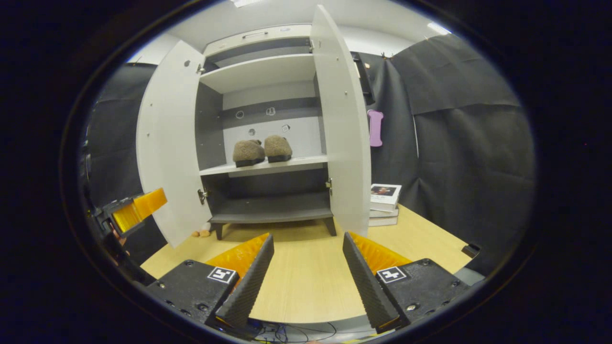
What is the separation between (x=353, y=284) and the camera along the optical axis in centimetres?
29.3

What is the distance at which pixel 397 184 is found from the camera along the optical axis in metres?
1.052

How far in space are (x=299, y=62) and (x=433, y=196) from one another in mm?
1290

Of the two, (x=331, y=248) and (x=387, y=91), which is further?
(x=387, y=91)

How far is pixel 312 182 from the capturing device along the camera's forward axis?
0.759 m

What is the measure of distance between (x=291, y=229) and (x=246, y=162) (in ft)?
1.253

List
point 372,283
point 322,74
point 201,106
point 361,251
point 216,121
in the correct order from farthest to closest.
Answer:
1. point 216,121
2. point 201,106
3. point 322,74
4. point 361,251
5. point 372,283

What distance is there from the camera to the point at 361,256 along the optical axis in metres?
0.096

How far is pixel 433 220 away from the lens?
0.861 meters

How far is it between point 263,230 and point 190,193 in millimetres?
364

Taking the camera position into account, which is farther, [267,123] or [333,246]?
[267,123]

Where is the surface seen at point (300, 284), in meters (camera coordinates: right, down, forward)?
(-0.018, 0.337, 0.316)

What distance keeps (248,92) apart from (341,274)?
950 millimetres

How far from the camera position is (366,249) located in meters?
0.107

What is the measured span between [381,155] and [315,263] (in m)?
0.927

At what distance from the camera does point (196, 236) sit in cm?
52.1

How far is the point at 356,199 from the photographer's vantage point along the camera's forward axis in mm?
269

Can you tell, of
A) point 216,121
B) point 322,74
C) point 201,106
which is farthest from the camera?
point 216,121

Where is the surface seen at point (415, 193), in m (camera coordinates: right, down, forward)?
(0.917, 0.167, 1.047)

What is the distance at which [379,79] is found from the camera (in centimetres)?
85.3

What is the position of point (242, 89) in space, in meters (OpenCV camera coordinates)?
(-0.341, -0.513, 0.626)

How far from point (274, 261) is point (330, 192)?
1.068 ft

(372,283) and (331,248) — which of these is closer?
(372,283)
